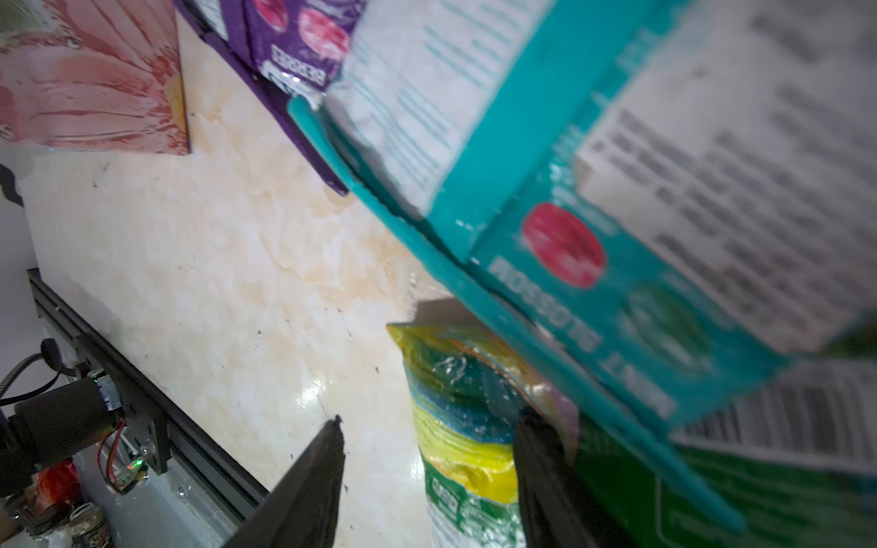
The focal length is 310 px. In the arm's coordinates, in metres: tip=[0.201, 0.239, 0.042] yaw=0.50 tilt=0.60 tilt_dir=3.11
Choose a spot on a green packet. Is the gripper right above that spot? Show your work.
Green packet: at (465, 455)
Spot straight below the gripper: (439, 413)
Offset right in the picture: about 0.009 m
Offset up in the picture: about -0.012 m
Picture right, in the arm's axes = (cos(yaw), sin(yaw)) = (cos(0.50), sin(0.50)) = (0.878, 0.479)
Picture up, in the arm's axes = (-sin(yaw), cos(yaw)) = (-0.479, 0.878)
Move = offset right * picture right + offset up * picture up = 0.009 * (0.878, 0.479) + (-0.012) * (-0.479, 0.878) = (0.014, -0.006) m
Target = tip + move = (0.201, 0.239) + (0.014, -0.006) = (0.215, 0.233) m
Length of the move = sqrt(0.014^2 + (-0.006)^2) = 0.015 m
Lined up (within 0.02 m)? 0.015 < 0.02, so yes
